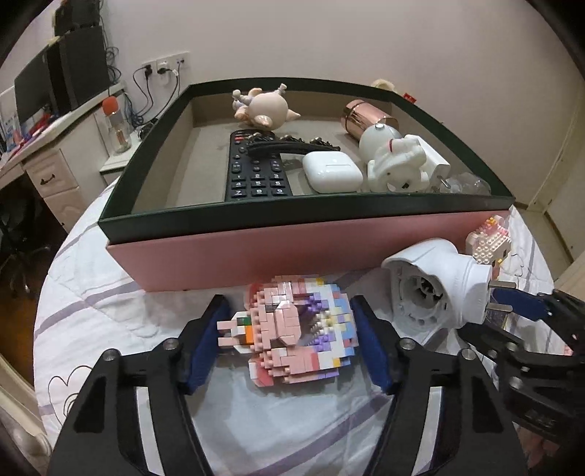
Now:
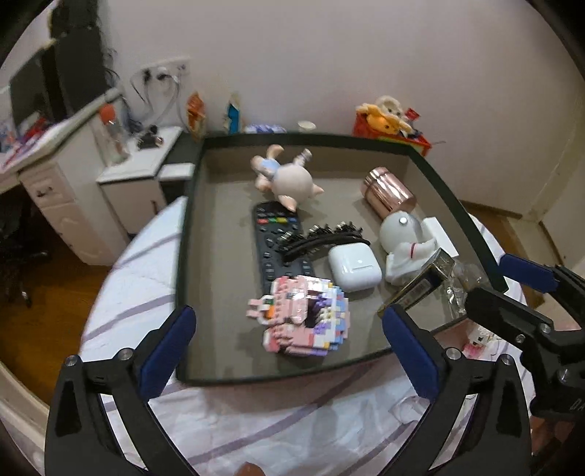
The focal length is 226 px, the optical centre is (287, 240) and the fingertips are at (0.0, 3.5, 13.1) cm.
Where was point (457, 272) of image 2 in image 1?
[452, 180]
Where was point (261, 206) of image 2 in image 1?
[239, 131]
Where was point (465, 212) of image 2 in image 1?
[452, 134]
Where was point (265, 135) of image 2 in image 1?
[246, 79]
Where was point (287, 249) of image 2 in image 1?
[255, 145]
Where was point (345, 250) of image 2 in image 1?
[319, 154]
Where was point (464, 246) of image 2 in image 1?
[455, 162]
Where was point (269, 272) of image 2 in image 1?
[236, 172]
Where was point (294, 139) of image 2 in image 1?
[274, 83]
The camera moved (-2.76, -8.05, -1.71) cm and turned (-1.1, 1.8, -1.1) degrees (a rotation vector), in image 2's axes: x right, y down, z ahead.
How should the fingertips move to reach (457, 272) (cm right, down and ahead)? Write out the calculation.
Same point in image 1: (452, 180)
Lens distortion: too large to triangulate
Depth by eye ≈ 16.9 cm
Right of the camera ≈ 16.3 cm
Down from the camera ≈ 3.1 cm
Offset = (right, down, depth) − fingertips = (16.3, 3.1, 16.9) − (0.0, 3.5, 13.1) = (16.3, -0.4, 3.8) cm
Would the fingertips close on that exact spot? no
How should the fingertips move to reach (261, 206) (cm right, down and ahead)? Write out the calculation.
Same point in image 1: (239, 131)
Lens distortion: too large to triangulate
Depth by eye ≈ 22.0 cm
Right of the camera = (x − centre x) × depth ÷ focal length = (261 − 287) × 22.0 ÷ 226 = -2.5 cm
Down from the camera = (y − centre y) × depth ÷ focal length = (206 − 240) × 22.0 ÷ 226 = -3.3 cm
Offset = (right, down, depth) − fingertips = (-2.5, -3.3, 22.0) − (0.0, 3.5, 13.1) = (-2.5, -6.8, 8.9) cm
Would the fingertips close on that exact spot? no
